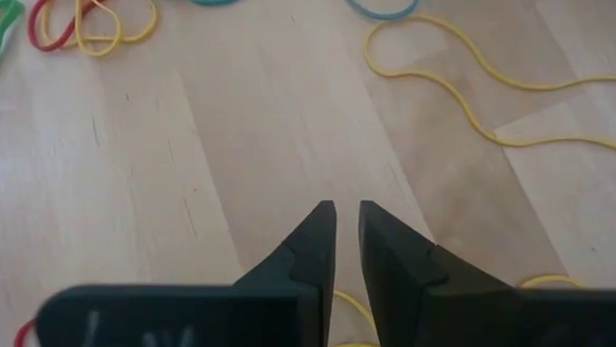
- Depth order question: does the point at (478, 34) come after the point at (24, 83) going away from the camera?
[1] No
[2] Yes
- 1
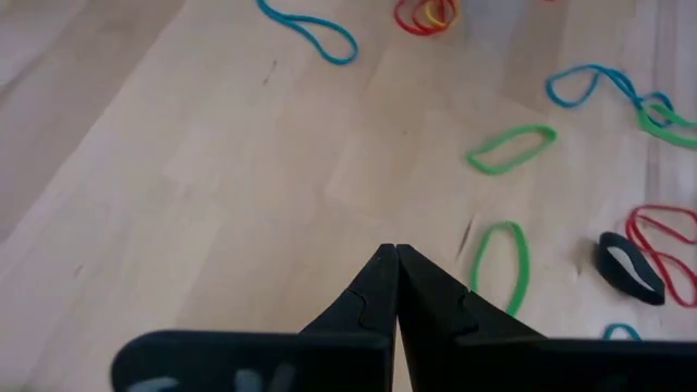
- Depth order question: does the point at (572, 135) come after the point at (590, 285) going away from the camera?
[1] No
[2] Yes
- 2
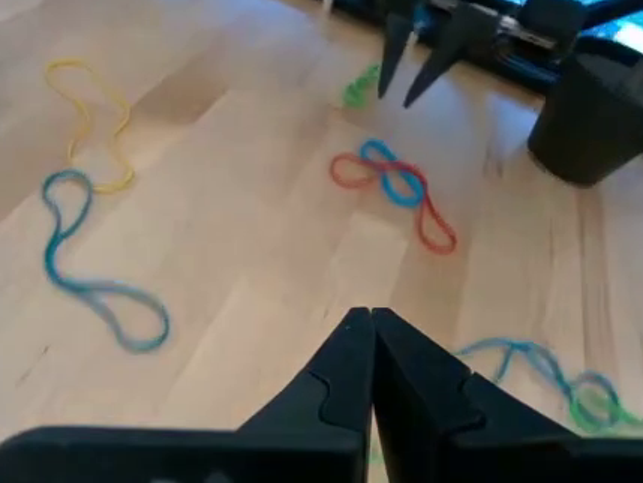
- Depth order question: does the point at (228, 132) come after the point at (549, 30) going away from the camera?
[1] Yes
[2] No
- 1
